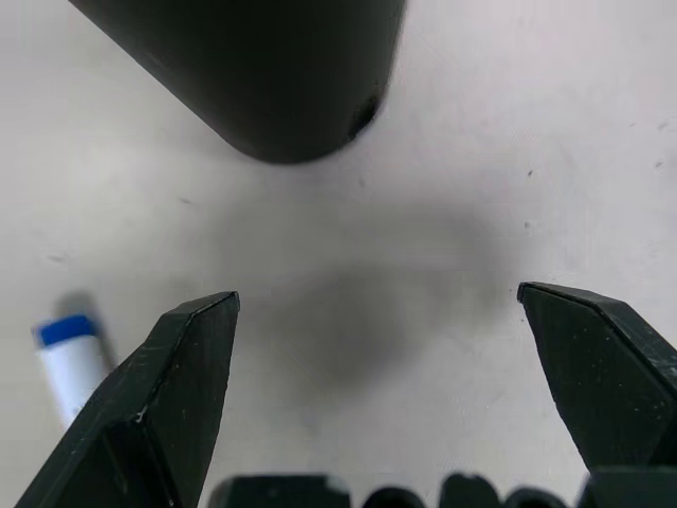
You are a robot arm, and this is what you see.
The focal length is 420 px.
1. How far away from the viewer does the point at x=224, y=367 sit?
A: 1.7 inches
B: 3.6 inches
B: 3.6 inches
2. how far is it the point at x=351, y=179 to the point at x=291, y=432
A: 3.2 inches
B: 0.3 inches
C: 1.5 inches
D: 0.7 inches
A: 3.2 inches
3. How far does the camera sit from the point at x=291, y=432?
A: 3.3 inches
B: 4.9 inches
C: 1.5 inches
D: 2.2 inches
B: 4.9 inches
